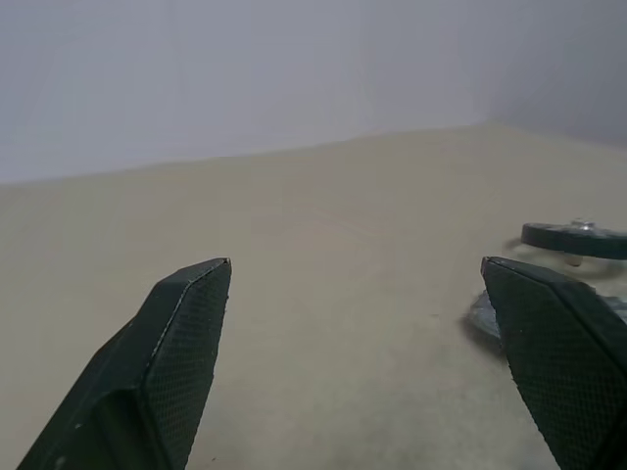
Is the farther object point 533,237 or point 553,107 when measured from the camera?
point 553,107

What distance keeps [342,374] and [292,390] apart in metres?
0.029

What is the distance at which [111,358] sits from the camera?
0.061m

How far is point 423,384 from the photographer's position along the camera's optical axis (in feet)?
0.655

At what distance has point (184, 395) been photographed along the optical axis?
2.79 inches

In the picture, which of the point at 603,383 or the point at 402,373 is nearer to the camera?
the point at 603,383

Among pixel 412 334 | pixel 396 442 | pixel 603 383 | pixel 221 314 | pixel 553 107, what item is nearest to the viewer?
pixel 603 383

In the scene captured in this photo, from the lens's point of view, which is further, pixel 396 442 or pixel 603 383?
pixel 396 442

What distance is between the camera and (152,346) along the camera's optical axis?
6.2 cm

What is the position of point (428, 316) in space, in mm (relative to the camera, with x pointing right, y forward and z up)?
(74, 249, -52)

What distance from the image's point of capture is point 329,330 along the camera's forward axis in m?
0.241

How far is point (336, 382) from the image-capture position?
20.2cm

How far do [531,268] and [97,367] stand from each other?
8.8cm

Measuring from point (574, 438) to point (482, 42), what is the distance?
93.6 cm

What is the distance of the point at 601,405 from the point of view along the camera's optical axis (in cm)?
6.1

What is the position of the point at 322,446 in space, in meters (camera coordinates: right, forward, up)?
(0.004, 0.167, -0.092)

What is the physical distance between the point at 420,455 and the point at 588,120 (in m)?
0.998

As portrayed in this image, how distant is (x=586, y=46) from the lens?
84.5 centimetres

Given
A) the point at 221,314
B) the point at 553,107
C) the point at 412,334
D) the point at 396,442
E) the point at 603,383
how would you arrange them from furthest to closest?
the point at 553,107 → the point at 412,334 → the point at 396,442 → the point at 221,314 → the point at 603,383

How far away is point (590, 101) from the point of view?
87.3 cm

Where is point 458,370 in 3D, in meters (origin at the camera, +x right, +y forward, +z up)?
(0.078, 0.207, -0.072)

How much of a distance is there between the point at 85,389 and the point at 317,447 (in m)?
0.135

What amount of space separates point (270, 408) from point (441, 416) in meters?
0.081
